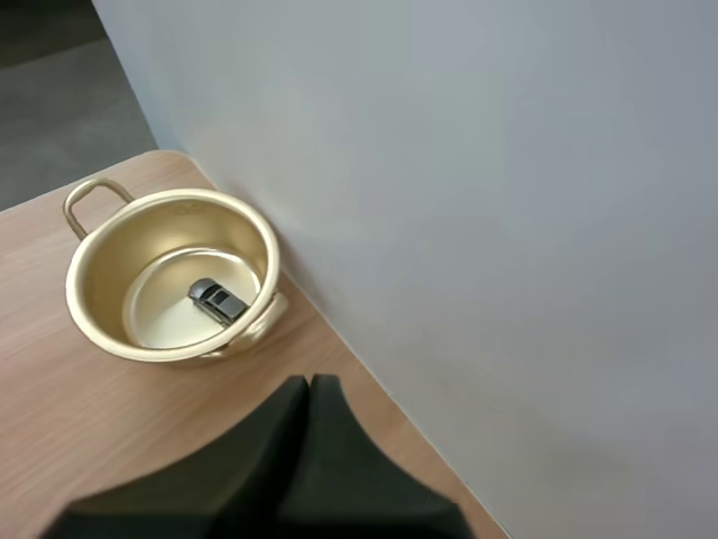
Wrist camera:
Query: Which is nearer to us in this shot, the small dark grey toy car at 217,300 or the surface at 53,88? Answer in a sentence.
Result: The small dark grey toy car at 217,300 is the nearer one.
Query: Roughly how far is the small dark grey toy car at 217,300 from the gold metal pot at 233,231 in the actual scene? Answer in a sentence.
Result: I'd say 67 millimetres.
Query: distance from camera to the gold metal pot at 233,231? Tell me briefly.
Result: About 402 millimetres from the camera.
